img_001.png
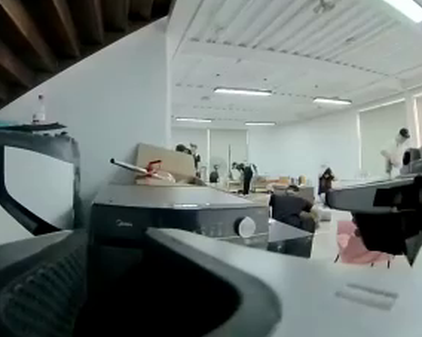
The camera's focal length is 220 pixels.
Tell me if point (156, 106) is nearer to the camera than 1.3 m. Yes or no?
no

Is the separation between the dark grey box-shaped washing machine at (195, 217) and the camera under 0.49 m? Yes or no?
no

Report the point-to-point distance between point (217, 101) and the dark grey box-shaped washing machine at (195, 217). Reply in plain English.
Just about 4.7 m.

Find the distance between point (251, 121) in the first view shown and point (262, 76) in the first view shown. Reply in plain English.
Roughly 1.6 m.

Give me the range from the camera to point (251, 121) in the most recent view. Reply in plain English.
5.9 m from the camera.

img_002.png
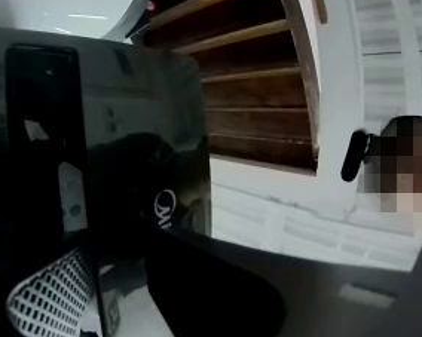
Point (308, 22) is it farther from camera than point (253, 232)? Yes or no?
no

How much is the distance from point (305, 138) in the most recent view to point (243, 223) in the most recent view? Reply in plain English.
roughly 1.2 m

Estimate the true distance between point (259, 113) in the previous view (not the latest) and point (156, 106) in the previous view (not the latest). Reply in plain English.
~4.1 m

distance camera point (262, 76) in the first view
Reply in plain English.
4.4 m, roughly.

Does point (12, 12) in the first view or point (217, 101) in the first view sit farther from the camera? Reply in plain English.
I think point (217, 101) in the first view.

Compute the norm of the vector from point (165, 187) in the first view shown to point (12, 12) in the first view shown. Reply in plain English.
Approximately 1.3 m.

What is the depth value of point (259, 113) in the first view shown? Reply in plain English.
It's roughly 5.9 m from the lens.

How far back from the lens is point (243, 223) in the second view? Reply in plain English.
The depth is 2.5 m.

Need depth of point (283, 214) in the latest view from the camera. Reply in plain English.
2.1 m, roughly.

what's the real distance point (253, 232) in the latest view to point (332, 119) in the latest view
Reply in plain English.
Estimated: 1.4 m.

